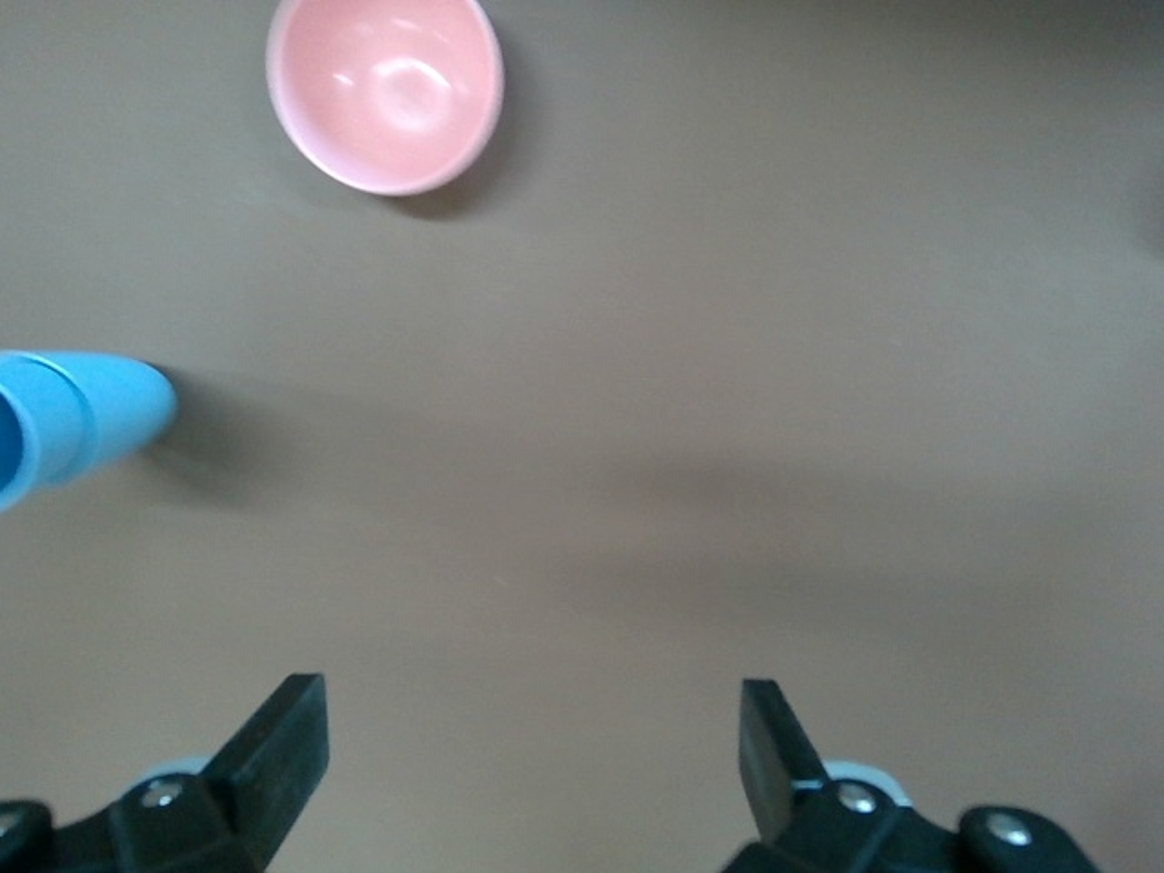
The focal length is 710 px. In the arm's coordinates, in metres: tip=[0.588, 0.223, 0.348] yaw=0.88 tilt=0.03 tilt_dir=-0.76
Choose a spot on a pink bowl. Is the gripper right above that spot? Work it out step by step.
Pink bowl: at (386, 86)
Where the gripper would land: (567, 451)
Error right in the image ≈ -0.115 m
Error up in the image ≈ 0.247 m
Image right, in the arm's axes = (cos(yaw), sin(yaw)) = (cos(0.88), sin(0.88)) = (0.637, 0.771)
Image up, in the arm's axes = (-sin(yaw), cos(yaw)) = (-0.771, 0.637)
Move = error right × image right + error up × image up = -0.115 × (0.637, 0.771) + 0.247 × (-0.771, 0.637) = (-0.264, 0.069) m
Goal = tip + move = (0.588, 0.223) + (-0.264, 0.069) = (0.324, 0.292) m
Length of the move = √((-0.264)² + 0.069²) = 0.273 m
Lined up (within 0.02 m)? 0.273 ≥ 0.02, so no
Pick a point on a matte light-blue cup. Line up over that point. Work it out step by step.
Matte light-blue cup: at (79, 410)
Where the gripper would land: (567, 451)
Error right in the image ≈ -0.272 m
Error up in the image ≈ 0.046 m
Image right, in the arm's axes = (cos(yaw), sin(yaw)) = (cos(0.88), sin(0.88)) = (0.637, 0.771)
Image up, in the arm's axes = (-sin(yaw), cos(yaw)) = (-0.771, 0.637)
Move = error right × image right + error up × image up = -0.272 × (0.637, 0.771) + 0.046 × (-0.771, 0.637) = (-0.209, -0.180) m
Goal = tip + move = (0.588, 0.223) + (-0.209, -0.180) = (0.379, 0.043) m
Length of the move = √((-0.209)² + (-0.180)²) = 0.276 m
Lined up before moving (within 0.02 m)? 0.276 ≥ 0.02, so no
